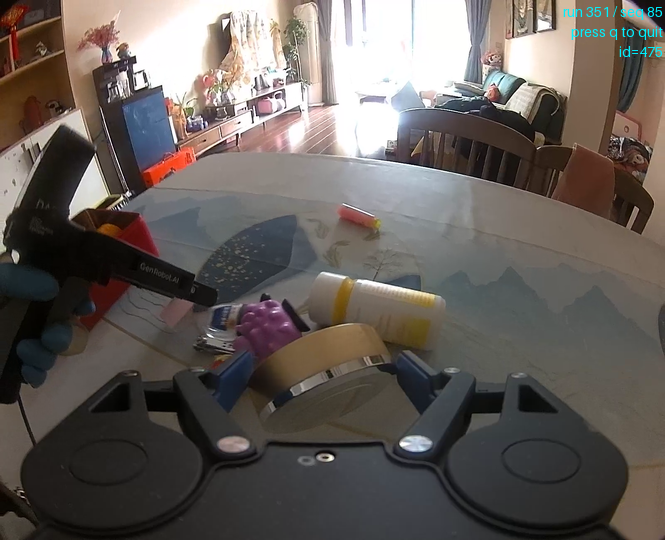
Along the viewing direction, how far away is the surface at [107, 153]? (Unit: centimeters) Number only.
168.1
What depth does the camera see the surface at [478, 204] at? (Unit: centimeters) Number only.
42.5
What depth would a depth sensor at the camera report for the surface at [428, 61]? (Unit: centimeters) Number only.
341.6
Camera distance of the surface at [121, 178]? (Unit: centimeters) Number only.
178.5
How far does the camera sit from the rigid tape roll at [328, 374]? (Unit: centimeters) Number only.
11.8
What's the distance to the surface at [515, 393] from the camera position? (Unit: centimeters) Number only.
7.1
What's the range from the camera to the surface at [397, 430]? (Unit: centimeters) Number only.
20.1
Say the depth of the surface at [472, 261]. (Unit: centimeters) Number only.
33.2
